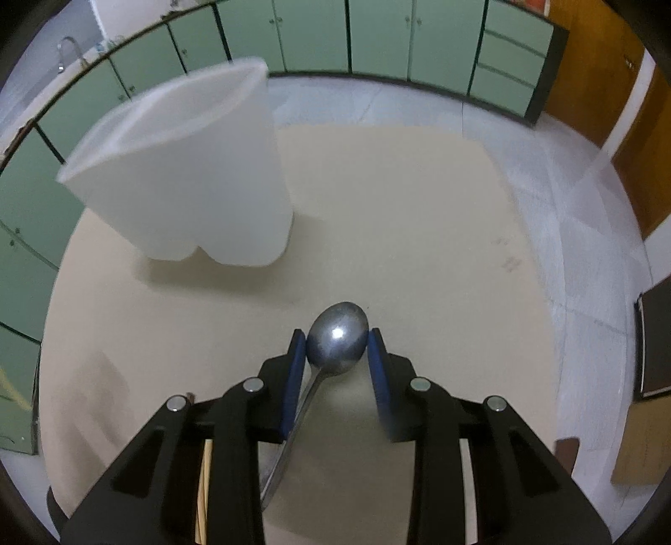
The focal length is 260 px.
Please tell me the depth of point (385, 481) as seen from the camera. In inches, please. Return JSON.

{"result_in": 4.3}

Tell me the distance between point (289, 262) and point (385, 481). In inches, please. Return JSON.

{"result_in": 5.9}

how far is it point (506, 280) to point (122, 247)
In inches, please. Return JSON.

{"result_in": 13.3}

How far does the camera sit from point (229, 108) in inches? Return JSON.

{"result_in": 3.0}

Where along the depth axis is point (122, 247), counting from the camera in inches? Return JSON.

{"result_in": 7.5}

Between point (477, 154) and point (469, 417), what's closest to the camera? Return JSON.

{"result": "point (469, 417)"}

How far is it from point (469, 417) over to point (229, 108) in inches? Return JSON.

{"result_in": 5.3}

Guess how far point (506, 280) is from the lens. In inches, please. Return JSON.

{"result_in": 6.1}

